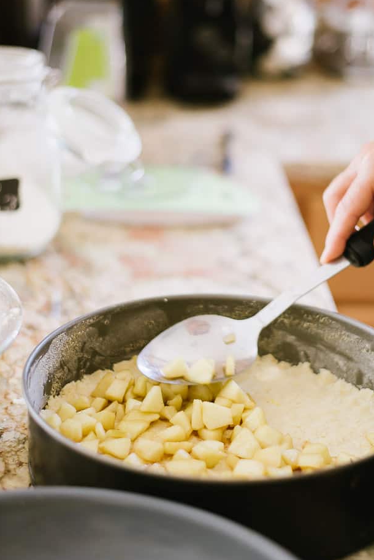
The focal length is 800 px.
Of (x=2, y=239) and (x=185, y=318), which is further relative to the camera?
(x=2, y=239)

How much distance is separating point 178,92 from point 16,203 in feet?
3.58

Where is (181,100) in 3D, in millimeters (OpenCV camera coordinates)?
(-16, -489, 2171)

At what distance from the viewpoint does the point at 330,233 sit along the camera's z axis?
93 cm

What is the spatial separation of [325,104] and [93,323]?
148cm

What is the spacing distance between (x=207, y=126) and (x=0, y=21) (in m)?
0.64

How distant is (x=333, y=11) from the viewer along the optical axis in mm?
2360

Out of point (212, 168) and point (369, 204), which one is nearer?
point (369, 204)

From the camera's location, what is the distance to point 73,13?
1.92 metres

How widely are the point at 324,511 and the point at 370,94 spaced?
1838mm

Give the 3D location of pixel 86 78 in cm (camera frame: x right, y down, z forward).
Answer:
(-24, -49, 194)

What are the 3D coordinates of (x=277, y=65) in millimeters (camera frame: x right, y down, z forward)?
(267, -632, 2349)

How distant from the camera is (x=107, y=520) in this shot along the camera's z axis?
0.57 meters

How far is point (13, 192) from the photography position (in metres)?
1.15

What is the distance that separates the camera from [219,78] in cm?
212

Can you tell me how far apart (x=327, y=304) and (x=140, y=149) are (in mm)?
622

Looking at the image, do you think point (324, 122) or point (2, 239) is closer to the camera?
point (2, 239)

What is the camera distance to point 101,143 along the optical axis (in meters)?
1.33

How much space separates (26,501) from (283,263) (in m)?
0.77

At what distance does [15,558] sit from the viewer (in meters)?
0.58

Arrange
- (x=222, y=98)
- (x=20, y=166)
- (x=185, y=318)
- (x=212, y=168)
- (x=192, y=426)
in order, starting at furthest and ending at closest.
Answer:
1. (x=222, y=98)
2. (x=212, y=168)
3. (x=20, y=166)
4. (x=185, y=318)
5. (x=192, y=426)

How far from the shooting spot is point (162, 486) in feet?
1.97

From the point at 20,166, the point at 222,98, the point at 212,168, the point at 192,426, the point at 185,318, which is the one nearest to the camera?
the point at 192,426
